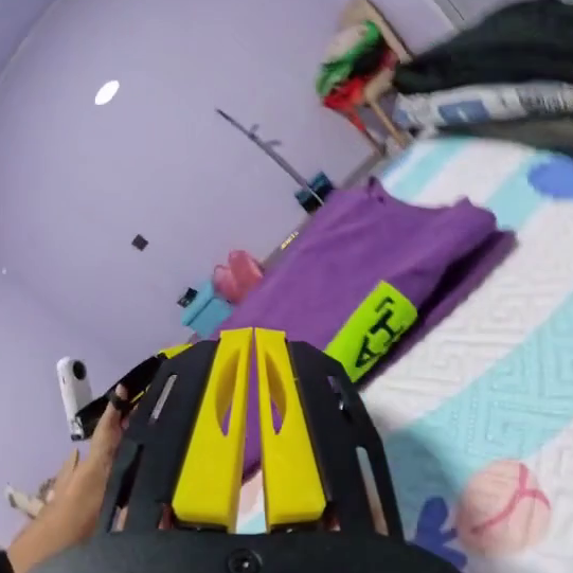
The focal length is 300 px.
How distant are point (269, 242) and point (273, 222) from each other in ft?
0.50

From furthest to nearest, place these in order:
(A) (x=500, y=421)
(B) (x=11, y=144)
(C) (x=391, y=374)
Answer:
(B) (x=11, y=144)
(C) (x=391, y=374)
(A) (x=500, y=421)

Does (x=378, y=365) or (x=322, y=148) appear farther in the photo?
(x=322, y=148)

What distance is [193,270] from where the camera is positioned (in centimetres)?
230.9

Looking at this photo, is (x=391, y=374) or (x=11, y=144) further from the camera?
(x=11, y=144)

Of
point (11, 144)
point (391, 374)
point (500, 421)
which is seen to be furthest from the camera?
point (11, 144)

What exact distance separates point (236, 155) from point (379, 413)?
2122 mm

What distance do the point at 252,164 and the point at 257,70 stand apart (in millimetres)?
697

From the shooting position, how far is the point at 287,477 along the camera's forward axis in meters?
0.06

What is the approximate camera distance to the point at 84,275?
7.003 ft

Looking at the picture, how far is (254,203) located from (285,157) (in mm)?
408

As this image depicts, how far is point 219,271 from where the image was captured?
2.24 meters

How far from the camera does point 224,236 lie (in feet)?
7.39

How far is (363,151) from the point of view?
2144mm

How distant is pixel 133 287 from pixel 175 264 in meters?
0.42

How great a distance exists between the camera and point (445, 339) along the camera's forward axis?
0.25 meters

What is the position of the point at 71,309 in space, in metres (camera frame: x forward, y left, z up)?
(2.220, 1.903, -0.145)

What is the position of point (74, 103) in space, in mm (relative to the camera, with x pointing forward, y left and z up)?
(1661, 1483, 1436)

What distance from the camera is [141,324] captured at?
2.40 m

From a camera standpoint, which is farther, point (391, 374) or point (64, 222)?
point (64, 222)

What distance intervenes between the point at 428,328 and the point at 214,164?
209.2cm

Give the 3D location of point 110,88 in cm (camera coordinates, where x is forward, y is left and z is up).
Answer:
(169.4, 119.1, 149.1)

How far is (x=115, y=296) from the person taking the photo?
2.25 meters
